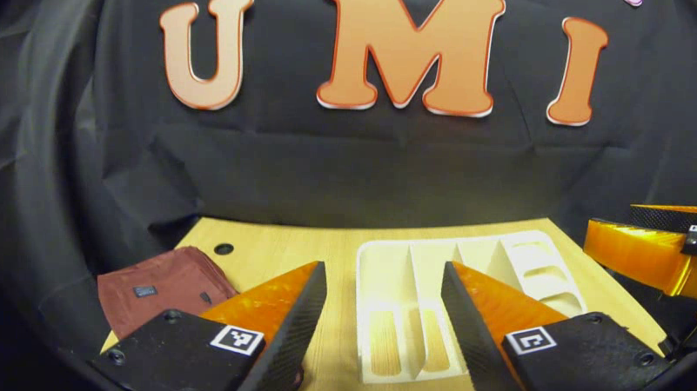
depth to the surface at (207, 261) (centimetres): 53.3
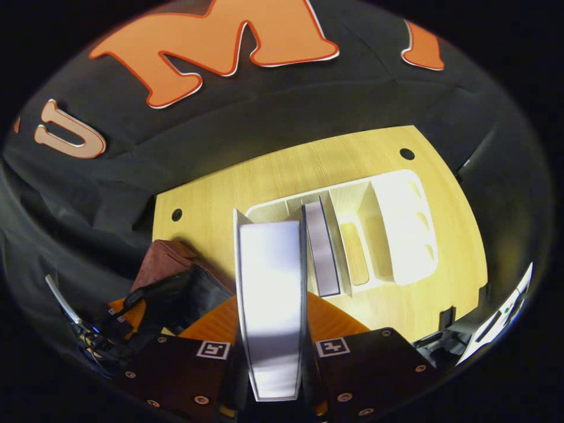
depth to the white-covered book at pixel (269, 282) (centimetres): 9.8
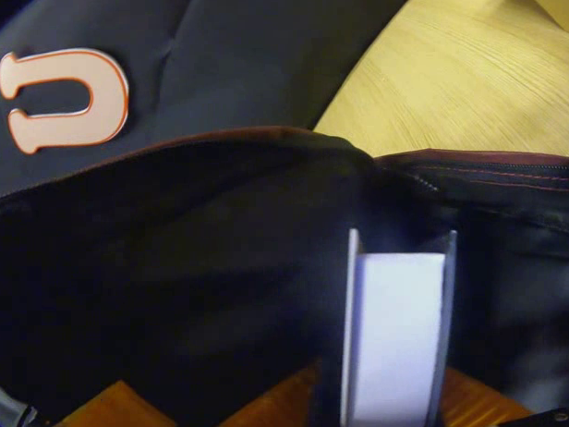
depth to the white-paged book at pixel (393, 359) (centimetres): 8.4
